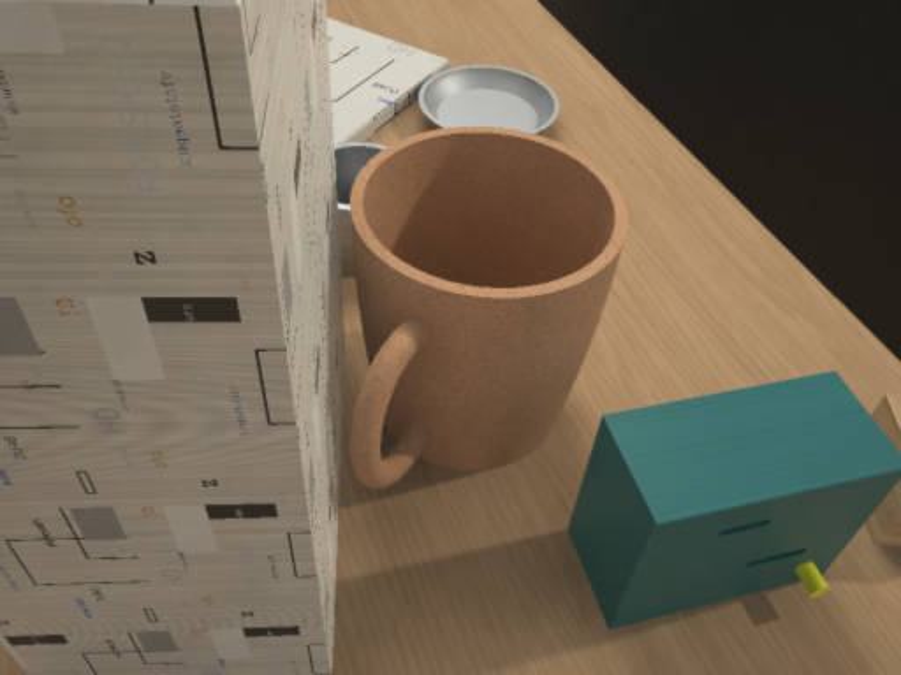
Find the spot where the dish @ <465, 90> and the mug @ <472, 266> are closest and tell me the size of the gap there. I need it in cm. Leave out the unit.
14.2

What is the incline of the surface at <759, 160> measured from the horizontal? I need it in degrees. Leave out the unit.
90

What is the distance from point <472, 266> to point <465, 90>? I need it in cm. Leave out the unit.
22.0

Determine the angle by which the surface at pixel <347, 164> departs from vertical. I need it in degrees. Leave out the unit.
0

